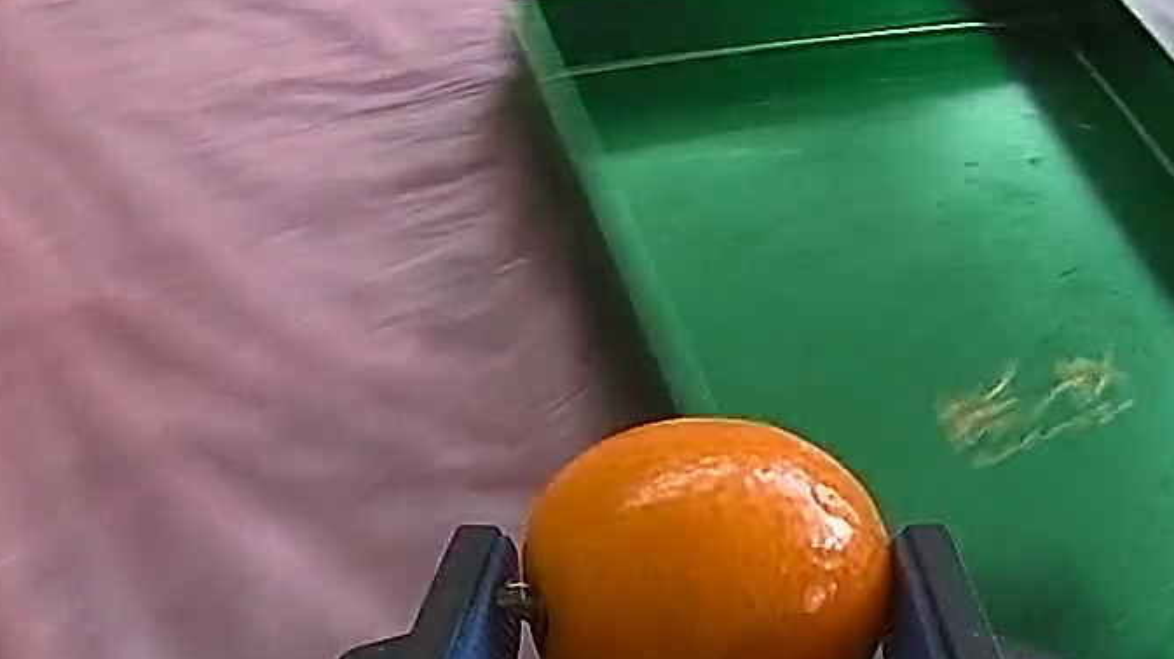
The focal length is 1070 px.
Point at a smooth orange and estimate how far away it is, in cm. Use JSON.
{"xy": [700, 562], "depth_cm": 10.4}
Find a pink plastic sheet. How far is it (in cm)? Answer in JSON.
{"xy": [79, 325], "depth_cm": 23.0}
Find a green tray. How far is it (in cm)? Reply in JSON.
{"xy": [923, 215], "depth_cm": 31.9}
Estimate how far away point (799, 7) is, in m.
0.346
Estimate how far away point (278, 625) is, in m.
0.204
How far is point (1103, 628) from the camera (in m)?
0.245
